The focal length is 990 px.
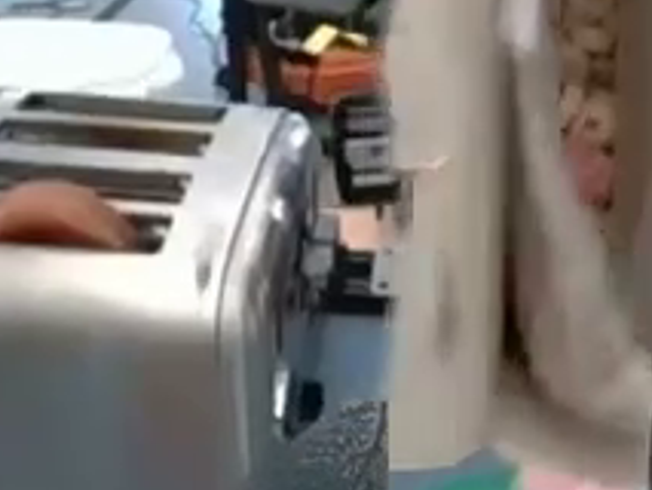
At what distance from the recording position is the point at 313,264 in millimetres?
678

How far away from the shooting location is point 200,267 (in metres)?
0.544

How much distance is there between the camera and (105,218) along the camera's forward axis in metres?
0.553

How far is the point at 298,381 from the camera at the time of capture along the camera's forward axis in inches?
24.77

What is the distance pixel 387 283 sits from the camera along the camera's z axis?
842mm

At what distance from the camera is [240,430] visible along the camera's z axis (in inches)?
22.27

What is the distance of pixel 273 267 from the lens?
57.2cm

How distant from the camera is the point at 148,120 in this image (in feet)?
2.249

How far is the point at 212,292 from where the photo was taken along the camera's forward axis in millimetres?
537
